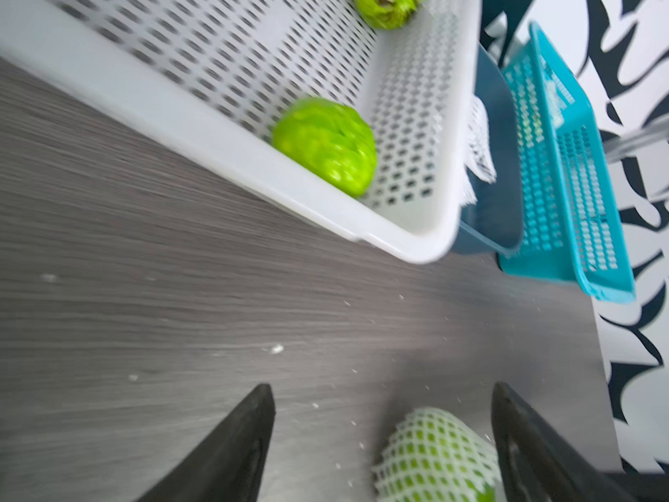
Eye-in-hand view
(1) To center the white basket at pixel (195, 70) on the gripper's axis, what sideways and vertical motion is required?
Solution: left 4.8 in / up 3.9 in
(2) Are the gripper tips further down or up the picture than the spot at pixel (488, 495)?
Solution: up
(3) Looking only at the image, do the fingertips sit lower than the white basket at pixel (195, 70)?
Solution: yes
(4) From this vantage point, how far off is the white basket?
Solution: 7.4 in
